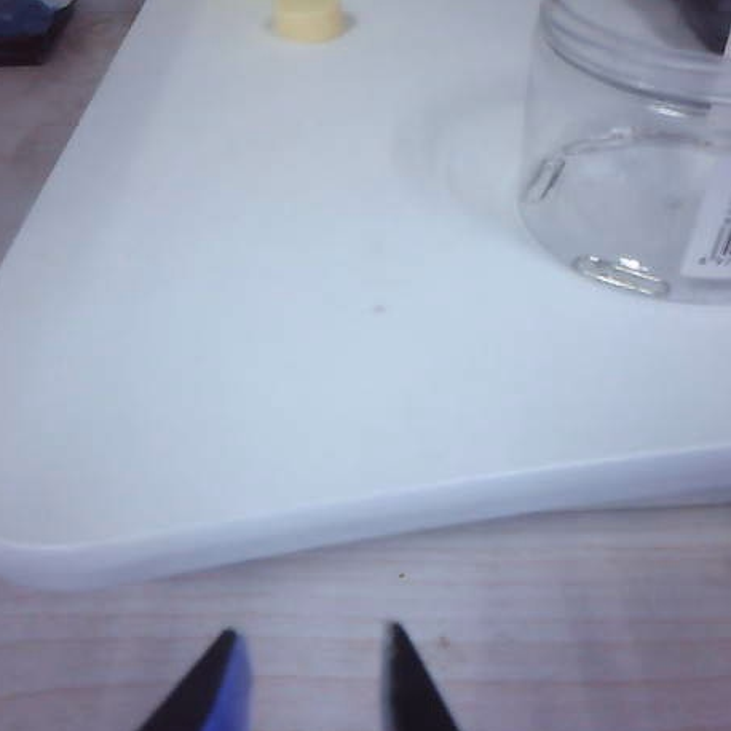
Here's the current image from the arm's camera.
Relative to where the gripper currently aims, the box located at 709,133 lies 8.4 cm to the right and 4.2 cm up.
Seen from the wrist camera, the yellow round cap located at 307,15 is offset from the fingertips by 3.0 cm to the left.
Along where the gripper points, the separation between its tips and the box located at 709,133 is 11.2 cm.
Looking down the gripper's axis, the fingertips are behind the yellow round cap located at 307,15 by 30.3 cm.
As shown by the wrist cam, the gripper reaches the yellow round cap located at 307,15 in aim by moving up.
